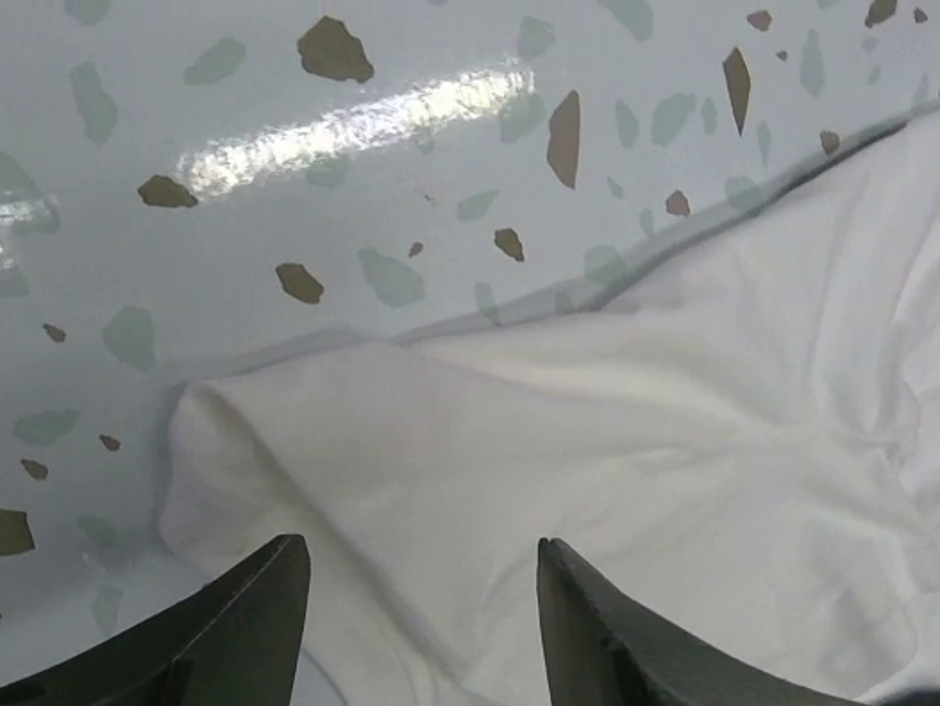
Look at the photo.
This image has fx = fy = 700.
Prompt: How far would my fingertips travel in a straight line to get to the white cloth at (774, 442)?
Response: 197 millimetres

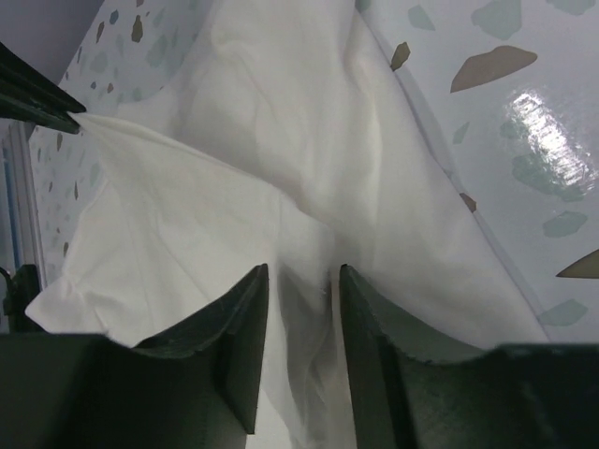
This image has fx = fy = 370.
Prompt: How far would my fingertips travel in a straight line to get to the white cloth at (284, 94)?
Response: 88 millimetres

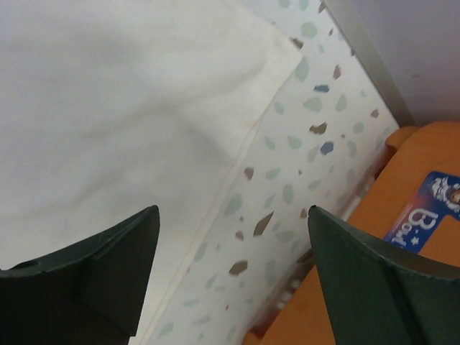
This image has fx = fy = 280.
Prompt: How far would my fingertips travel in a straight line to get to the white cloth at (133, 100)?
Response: 93 millimetres

